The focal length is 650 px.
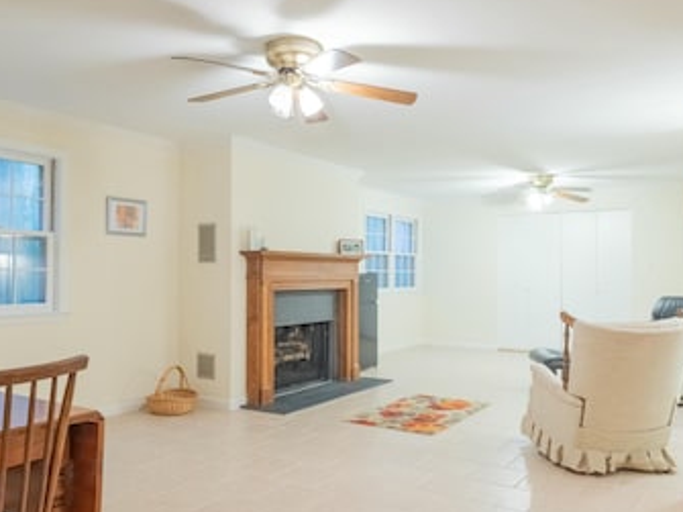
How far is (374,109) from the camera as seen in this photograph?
181 inches

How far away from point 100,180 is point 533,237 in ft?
20.7

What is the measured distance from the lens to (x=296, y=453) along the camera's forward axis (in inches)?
165

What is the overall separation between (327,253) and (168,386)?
1988 millimetres

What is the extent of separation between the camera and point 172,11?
2919 millimetres

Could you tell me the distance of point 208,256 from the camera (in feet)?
18.7

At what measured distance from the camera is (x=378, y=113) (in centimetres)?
471

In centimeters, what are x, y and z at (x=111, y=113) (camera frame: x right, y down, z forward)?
(-167, -103, 479)

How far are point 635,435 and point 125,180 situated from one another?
4.20 m

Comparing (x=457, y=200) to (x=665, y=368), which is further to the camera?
(x=457, y=200)

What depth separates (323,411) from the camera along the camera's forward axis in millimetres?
5486

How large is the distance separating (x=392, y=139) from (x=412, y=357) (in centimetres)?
401

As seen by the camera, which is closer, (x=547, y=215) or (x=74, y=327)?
(x=74, y=327)

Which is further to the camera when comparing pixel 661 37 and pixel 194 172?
pixel 194 172

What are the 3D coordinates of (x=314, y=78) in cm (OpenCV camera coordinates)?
(-14, -94, 349)

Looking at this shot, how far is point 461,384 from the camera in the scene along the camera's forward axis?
675cm

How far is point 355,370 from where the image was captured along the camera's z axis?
692cm

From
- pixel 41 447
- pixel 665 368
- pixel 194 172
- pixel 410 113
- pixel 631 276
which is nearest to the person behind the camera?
pixel 41 447

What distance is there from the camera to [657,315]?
6.13 m

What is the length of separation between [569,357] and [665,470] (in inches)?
33.8

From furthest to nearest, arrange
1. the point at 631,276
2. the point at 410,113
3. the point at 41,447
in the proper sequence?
the point at 631,276 → the point at 410,113 → the point at 41,447

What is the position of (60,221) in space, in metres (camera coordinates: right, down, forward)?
(-2.09, -0.25, 4.88)

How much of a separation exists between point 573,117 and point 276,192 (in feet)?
8.71
